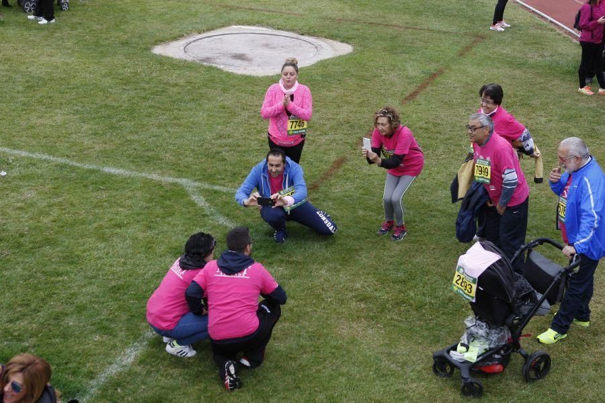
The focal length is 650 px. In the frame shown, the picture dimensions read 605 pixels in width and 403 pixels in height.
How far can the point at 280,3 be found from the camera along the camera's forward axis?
62.1ft

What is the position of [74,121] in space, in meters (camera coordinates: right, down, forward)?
(-3.86, -1.35, 10.95)

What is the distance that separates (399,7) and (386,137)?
40.4ft

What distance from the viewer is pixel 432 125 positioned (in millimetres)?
11477

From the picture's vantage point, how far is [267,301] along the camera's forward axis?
5918mm

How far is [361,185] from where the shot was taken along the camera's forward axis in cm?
952

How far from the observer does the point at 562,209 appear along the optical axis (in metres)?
6.51

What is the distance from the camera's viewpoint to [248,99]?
1223cm

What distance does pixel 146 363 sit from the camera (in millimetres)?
5938

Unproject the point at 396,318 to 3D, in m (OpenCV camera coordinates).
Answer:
(0.97, 1.21, 6.70)

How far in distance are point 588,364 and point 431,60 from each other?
32.1 feet

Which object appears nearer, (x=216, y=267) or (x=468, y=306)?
(x=216, y=267)

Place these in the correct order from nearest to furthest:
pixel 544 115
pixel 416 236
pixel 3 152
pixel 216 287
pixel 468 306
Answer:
pixel 216 287
pixel 468 306
pixel 416 236
pixel 3 152
pixel 544 115

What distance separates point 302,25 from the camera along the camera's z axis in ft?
55.5

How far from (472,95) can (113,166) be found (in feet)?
23.5

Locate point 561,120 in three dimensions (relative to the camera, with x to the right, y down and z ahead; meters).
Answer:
(4.73, -1.48, 11.82)

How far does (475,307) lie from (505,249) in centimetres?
173

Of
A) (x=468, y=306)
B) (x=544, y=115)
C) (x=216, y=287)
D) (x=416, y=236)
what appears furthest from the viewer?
(x=544, y=115)

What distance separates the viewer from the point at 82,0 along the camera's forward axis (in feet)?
59.0

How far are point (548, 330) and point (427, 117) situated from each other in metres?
6.06

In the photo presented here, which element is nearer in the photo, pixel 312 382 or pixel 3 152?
pixel 312 382

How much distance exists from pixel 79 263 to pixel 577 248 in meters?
5.23

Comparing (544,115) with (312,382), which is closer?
(312,382)
